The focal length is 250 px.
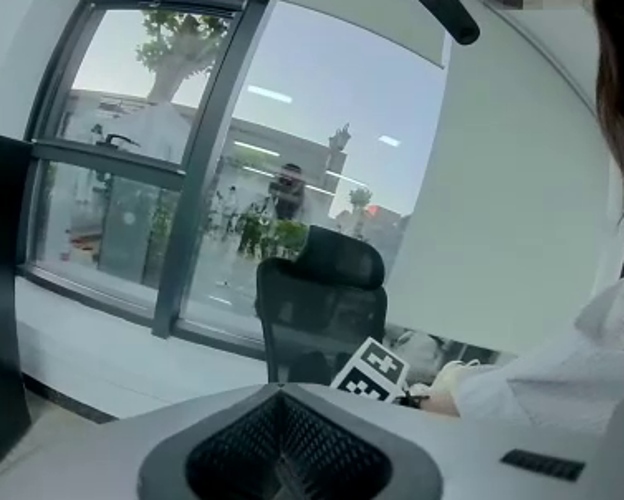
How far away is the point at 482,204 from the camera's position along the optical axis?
1.084 meters

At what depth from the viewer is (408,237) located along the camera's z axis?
1.043 meters

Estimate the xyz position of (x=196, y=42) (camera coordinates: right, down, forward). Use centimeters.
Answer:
(-47.4, -92.4, 84.7)

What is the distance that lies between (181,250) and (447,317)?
4.065ft

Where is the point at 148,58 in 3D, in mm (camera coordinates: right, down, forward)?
(-698, -877, 823)

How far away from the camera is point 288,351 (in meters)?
0.681

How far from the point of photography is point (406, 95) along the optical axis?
3.237 ft

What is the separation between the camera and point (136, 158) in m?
0.858

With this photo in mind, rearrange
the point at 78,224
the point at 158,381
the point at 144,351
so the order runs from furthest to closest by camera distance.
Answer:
the point at 78,224 → the point at 144,351 → the point at 158,381

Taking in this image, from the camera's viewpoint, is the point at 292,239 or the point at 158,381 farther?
the point at 292,239

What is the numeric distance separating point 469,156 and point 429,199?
306mm

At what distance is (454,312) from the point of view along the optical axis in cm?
112.9

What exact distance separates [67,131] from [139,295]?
891mm

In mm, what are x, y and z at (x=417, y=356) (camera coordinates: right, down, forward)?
(699, 680, 1504)

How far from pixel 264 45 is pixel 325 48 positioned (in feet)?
0.842

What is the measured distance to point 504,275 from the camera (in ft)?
3.805

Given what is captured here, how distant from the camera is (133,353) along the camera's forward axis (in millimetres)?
775

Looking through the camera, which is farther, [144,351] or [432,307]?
[432,307]

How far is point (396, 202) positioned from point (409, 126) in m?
0.338

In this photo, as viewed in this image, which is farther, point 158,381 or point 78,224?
point 78,224

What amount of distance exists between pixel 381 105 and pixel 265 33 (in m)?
0.578

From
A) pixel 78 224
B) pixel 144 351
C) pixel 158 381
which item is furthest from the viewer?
pixel 78 224

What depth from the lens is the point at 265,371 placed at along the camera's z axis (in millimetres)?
1015
